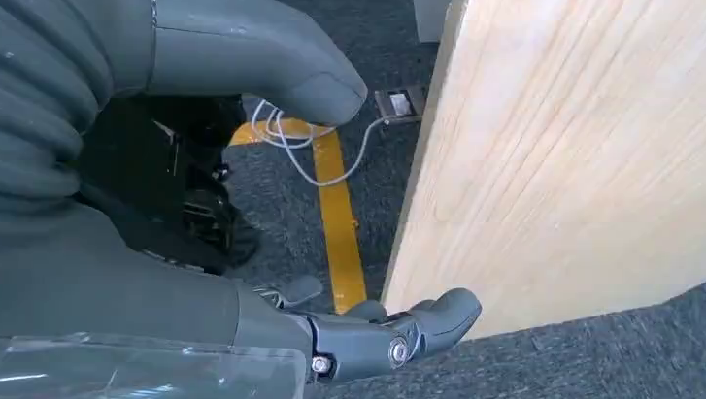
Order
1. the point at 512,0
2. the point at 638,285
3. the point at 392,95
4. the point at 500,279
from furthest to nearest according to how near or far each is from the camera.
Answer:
1. the point at 392,95
2. the point at 638,285
3. the point at 500,279
4. the point at 512,0

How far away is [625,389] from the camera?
76.0cm

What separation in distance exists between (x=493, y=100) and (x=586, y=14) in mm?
58

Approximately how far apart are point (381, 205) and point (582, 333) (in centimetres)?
48.6

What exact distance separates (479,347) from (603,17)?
72.2 centimetres

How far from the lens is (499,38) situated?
188 millimetres

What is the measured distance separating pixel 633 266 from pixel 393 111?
0.698 m

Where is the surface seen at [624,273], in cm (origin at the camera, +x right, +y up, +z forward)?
(38.7, -10.5, 58.2)

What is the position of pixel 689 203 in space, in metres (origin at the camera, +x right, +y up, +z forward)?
(0.332, -0.004, 0.398)

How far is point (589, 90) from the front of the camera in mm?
229

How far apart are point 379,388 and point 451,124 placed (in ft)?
2.103

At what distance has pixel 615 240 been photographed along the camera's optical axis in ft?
1.490

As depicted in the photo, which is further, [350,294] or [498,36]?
[350,294]

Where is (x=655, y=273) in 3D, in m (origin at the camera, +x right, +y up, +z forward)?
(0.457, -0.112, 0.614)

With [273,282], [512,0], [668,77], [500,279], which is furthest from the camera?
[273,282]

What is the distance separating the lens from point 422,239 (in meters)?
0.363

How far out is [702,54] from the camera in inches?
8.59

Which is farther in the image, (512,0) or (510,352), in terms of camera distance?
(510,352)

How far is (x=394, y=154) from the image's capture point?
1.044 m

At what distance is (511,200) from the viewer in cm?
32.9

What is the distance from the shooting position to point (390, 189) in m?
0.987

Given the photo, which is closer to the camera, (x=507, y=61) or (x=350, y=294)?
(x=507, y=61)

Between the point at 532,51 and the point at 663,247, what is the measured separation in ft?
1.470
